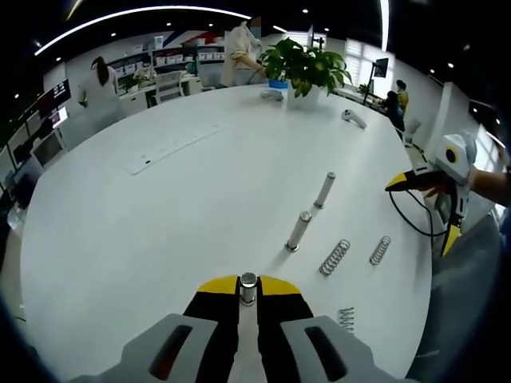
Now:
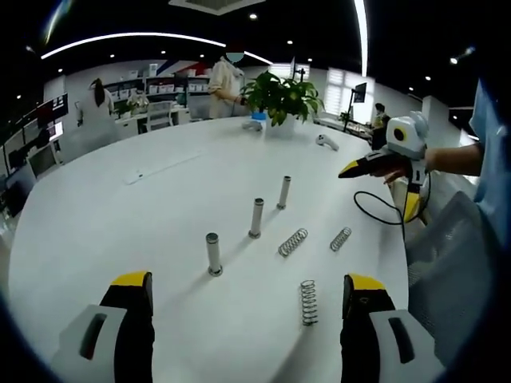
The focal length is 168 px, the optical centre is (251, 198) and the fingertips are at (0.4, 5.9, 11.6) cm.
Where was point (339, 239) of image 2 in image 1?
[379, 251]
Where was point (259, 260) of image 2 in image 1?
[298, 282]
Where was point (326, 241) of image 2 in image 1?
[366, 253]
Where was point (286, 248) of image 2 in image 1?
[328, 266]
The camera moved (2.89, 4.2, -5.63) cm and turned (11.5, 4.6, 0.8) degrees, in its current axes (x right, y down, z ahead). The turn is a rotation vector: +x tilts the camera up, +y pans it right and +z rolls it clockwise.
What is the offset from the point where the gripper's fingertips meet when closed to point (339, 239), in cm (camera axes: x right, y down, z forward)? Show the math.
In image 1: (379, 251)
Lens distortion: too large to triangulate
Depth ≈ 22.0 cm
Right of the camera ≈ 13.1 cm
Down from the camera ≈ 6.2 cm
From the fingertips = (right, down, depth) - fingertips = (13.1, 6.2, 22.0) - (0.4, 5.9, 11.6) = (12.7, 0.3, 10.4) cm
Between the fingers? no
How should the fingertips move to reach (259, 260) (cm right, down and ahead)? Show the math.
In image 1: (298, 282)
Lens distortion: too large to triangulate
Depth ≈ 19.7 cm
Right of the camera ≈ 1.1 cm
Down from the camera ≈ 7.7 cm
From the fingertips = (right, down, depth) - fingertips = (1.1, 7.7, 19.7) - (0.4, 5.9, 11.6) = (0.7, 1.8, 8.1) cm
Between the fingers? no
